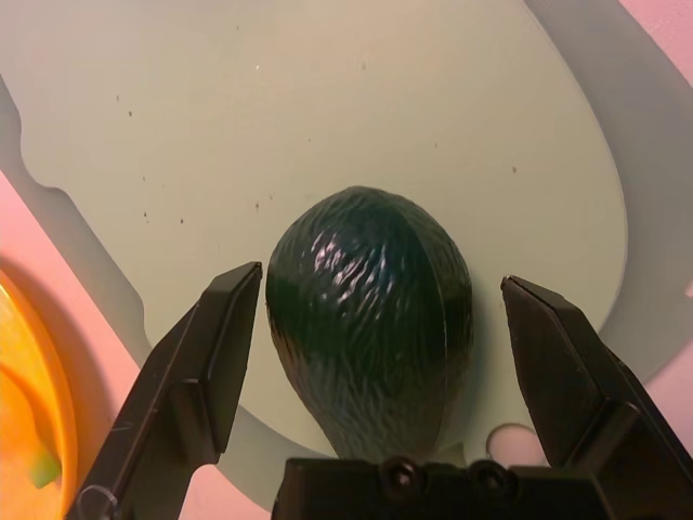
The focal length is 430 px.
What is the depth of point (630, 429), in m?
0.074
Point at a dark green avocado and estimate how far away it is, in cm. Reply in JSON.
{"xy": [369, 286], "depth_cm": 10.1}
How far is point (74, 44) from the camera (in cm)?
18.9
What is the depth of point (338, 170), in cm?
15.7
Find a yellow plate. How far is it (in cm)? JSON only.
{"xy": [27, 351], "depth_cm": 19.6}
